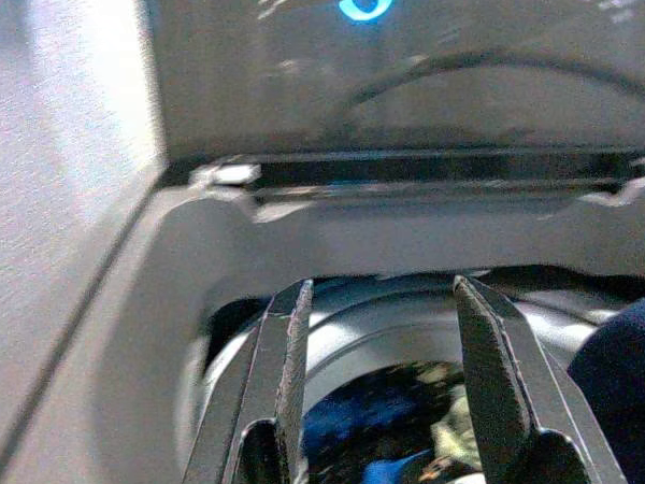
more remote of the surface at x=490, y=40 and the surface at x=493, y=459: The surface at x=490, y=40.
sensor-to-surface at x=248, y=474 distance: 6.6 cm.
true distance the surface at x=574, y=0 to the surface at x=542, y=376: 32.7 cm.
